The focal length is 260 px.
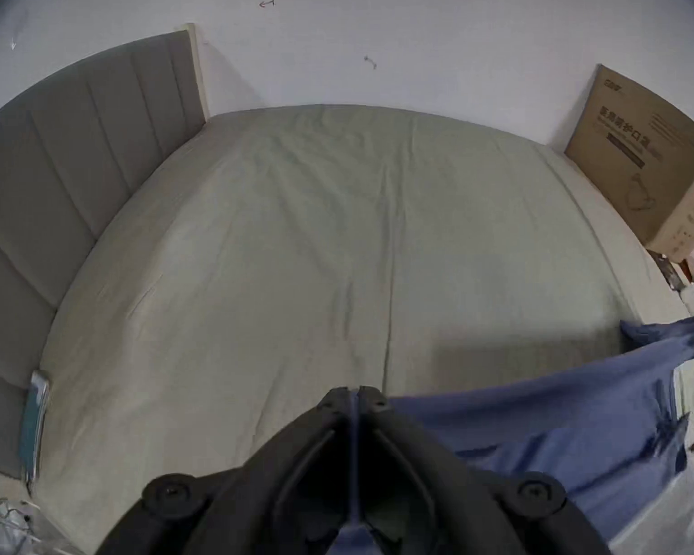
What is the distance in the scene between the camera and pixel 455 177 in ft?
1.556

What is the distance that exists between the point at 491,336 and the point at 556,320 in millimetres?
125

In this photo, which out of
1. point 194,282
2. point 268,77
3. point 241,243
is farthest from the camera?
point 268,77

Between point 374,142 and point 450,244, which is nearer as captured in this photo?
point 450,244

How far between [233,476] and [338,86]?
96.9 centimetres

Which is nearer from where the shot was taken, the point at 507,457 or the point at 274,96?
the point at 507,457

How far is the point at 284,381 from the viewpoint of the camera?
0.751 feet

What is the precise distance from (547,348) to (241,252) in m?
0.421

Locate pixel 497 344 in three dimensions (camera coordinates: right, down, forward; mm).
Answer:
(174, 76, 258)

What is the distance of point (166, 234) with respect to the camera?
0.348 m

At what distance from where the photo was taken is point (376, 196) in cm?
41.0

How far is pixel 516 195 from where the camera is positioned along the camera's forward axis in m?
0.462

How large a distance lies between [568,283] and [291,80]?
0.952 metres

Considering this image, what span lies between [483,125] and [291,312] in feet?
3.164

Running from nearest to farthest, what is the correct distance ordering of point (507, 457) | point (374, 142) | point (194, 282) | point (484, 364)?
point (507, 457)
point (484, 364)
point (194, 282)
point (374, 142)

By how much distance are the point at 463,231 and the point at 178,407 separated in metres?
0.438

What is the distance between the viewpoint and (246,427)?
199mm

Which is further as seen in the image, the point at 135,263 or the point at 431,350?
the point at 135,263

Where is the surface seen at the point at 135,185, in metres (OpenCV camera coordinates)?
(-0.495, -0.220, 0.445)

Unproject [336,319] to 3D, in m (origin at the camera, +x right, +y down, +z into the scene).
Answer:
(-0.012, 0.045, 0.272)

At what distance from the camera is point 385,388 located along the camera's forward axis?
0.750 feet

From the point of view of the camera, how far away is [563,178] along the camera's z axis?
58.4cm

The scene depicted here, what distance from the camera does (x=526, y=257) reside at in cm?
34.5
